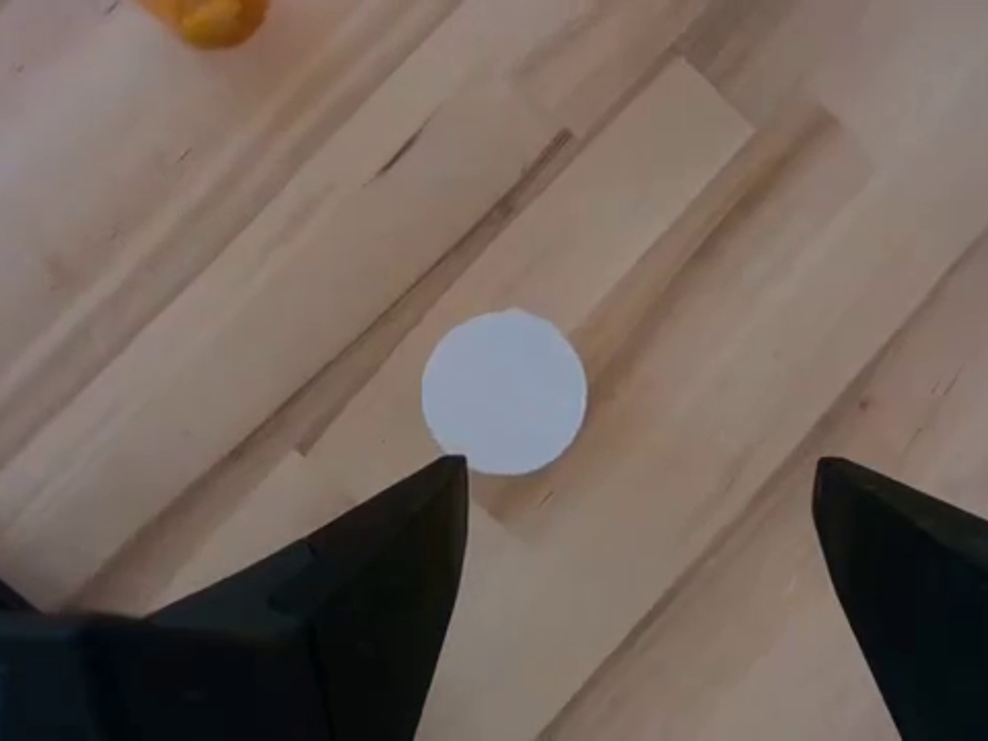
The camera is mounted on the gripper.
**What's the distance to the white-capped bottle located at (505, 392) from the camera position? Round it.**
0.18 m

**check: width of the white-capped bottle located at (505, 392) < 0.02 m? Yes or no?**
No

